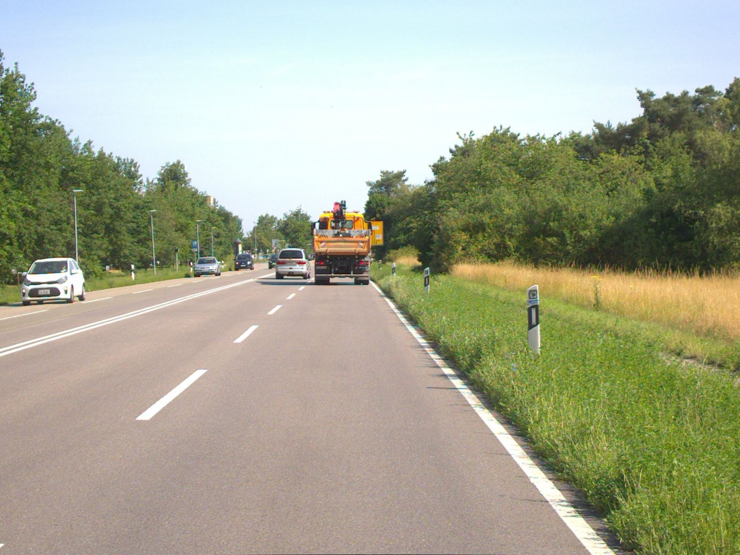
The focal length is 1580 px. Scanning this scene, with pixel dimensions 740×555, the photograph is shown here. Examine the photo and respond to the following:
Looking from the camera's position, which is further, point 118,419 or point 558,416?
point 118,419

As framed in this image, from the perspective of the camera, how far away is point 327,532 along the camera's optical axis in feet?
28.9

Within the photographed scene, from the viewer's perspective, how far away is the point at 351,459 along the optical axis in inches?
473

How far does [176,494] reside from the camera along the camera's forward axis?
10113 millimetres

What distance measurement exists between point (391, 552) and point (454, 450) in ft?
14.1

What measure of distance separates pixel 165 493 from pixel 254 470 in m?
1.09

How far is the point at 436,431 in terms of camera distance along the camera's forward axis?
13.8m

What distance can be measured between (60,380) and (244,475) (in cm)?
809

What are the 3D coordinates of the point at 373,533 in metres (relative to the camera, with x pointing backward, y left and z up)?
(-8.74, -0.02, -1.40)

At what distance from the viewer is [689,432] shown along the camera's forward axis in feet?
36.6

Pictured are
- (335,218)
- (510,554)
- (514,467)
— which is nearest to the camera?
(510,554)

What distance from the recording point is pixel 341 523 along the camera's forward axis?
9021 millimetres

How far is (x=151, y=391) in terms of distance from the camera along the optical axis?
17.3 metres

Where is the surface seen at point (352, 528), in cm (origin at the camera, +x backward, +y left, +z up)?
(-885, 10, -139)

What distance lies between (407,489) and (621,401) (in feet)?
8.42

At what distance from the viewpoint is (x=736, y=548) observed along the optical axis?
7405 mm

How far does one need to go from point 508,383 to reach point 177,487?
662 centimetres

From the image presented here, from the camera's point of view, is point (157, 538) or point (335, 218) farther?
point (335, 218)

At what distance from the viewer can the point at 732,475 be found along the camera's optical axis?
353 inches

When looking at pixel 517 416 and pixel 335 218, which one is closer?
pixel 517 416

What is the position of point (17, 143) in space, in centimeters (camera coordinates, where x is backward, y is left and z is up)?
(-7742, 1724, 653)

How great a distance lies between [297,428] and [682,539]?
646 cm

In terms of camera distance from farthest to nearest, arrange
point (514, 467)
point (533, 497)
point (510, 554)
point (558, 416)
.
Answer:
point (558, 416)
point (514, 467)
point (533, 497)
point (510, 554)
